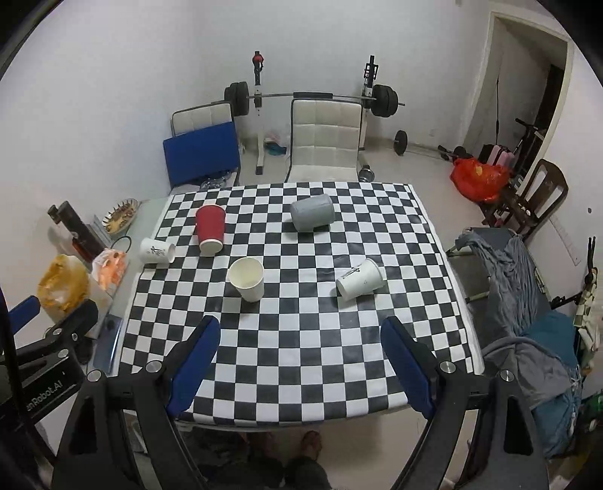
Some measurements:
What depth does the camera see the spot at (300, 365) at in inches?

18.9 in.

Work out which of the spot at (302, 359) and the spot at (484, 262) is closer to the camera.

The spot at (302, 359).

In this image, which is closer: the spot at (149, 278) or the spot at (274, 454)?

The spot at (149, 278).

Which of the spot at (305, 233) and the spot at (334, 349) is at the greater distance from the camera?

The spot at (305, 233).

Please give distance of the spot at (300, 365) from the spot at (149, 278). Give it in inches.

20.0 in.

